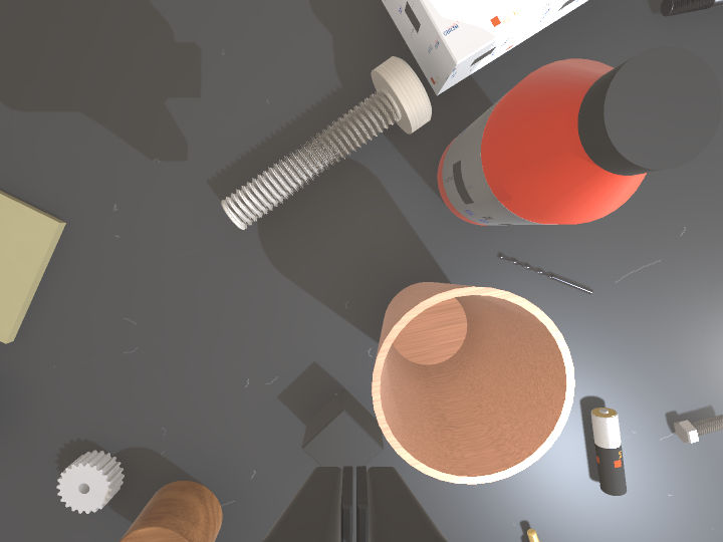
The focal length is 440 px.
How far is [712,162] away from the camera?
0.26 m

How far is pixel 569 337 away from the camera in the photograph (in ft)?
0.89

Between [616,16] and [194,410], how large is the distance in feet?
1.11

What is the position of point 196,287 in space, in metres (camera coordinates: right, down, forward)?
(-0.098, 0.010, 0.264)

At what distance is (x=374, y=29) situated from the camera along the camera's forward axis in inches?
9.88

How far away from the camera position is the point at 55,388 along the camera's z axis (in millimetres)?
268

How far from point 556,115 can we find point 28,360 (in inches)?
12.08

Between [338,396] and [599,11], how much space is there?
0.27 metres

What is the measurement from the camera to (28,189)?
256mm

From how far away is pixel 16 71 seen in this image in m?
0.25

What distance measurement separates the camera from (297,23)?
0.25 metres

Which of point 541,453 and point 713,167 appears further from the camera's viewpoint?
point 713,167

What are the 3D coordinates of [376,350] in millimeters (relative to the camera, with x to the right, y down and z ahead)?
(9, 48, 269)

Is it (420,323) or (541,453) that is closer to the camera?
(541,453)

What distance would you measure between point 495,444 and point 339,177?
162 millimetres

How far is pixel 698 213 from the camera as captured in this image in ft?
0.87

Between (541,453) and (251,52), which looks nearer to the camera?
(541,453)
